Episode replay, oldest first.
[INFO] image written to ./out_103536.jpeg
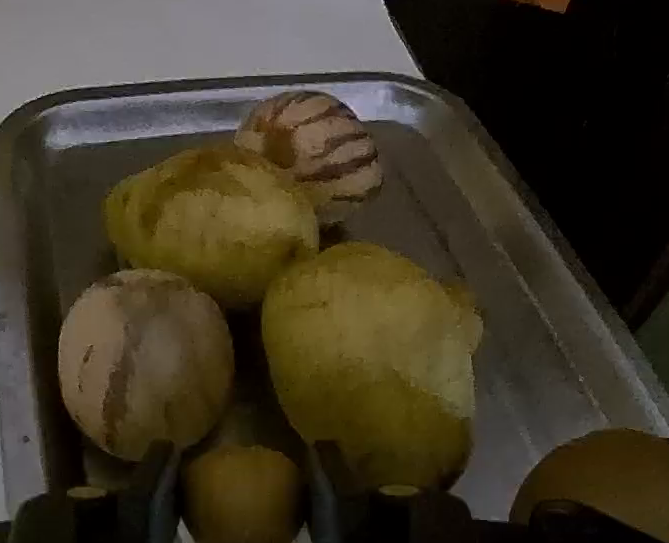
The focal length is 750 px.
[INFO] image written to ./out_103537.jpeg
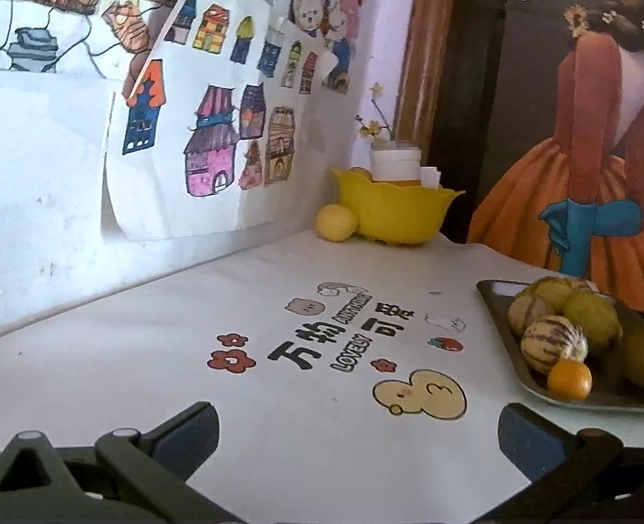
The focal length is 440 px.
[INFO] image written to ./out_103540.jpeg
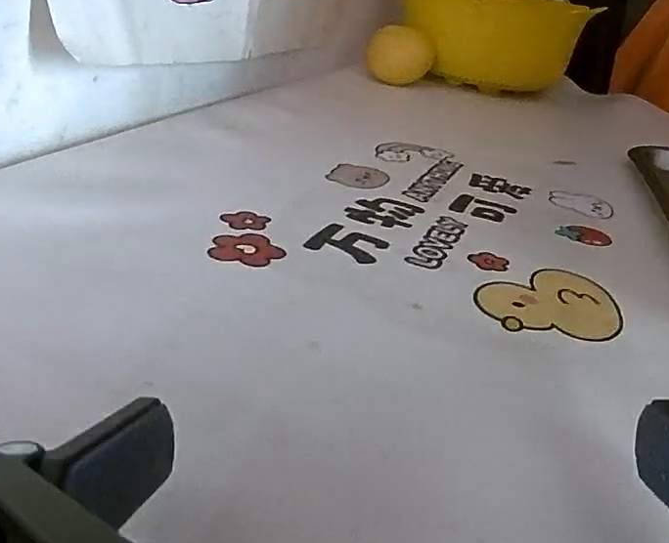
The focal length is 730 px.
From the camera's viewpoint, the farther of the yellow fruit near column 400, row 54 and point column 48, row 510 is the yellow fruit near column 400, row 54.
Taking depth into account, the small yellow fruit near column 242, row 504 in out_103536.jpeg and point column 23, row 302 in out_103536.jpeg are 4.4 inches apart.
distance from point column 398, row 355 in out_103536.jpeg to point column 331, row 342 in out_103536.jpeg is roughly 0.7 inches
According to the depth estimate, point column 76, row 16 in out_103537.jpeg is 9.3 inches from the camera.
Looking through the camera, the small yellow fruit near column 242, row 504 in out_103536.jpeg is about 5.3 inches away.
